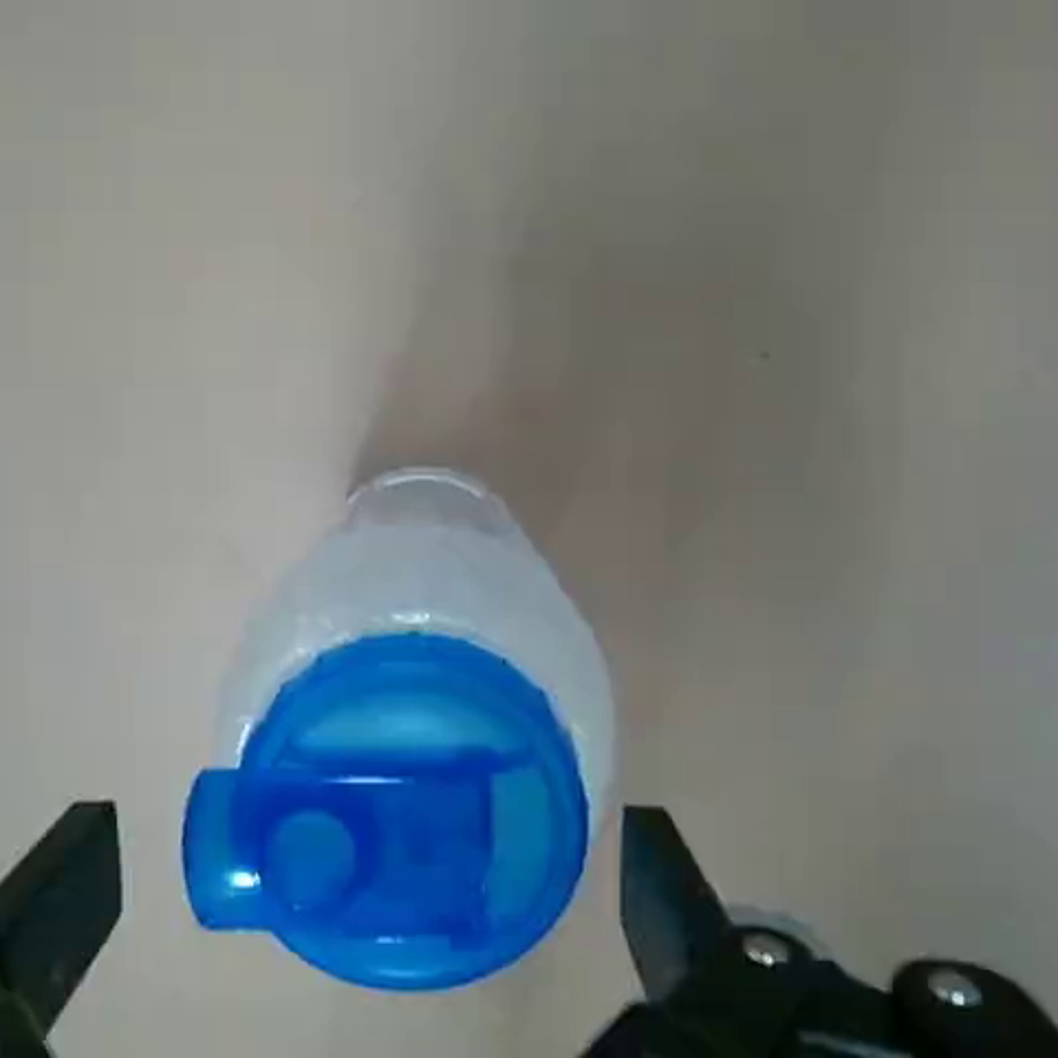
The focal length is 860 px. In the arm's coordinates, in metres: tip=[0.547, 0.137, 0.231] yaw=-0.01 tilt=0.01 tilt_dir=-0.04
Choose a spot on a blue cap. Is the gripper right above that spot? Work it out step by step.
Blue cap: at (386, 832)
Where the gripper would land: (375, 818)
Error right in the image ≈ 0.004 m
Error up in the image ≈ 0.008 m
Image right, in the arm's axes = (cos(yaw), sin(yaw)) = (cos(-0.01), sin(-0.01)) = (1.000, -0.010)
Image up, in the arm's axes = (-sin(yaw), cos(yaw)) = (0.010, 1.000)
Move = error right × image right + error up × image up = 0.004 × (1.000, -0.010) + 0.008 × (0.010, 1.000) = (0.004, 0.008) m
Goal = tip + move = (0.547, 0.137) + (0.004, 0.008) = (0.551, 0.145) m
Length of the move = √(0.004² + 0.008²) = 0.009 m
Lined up (within 0.02 m)? 0.009 < 0.02, so yes
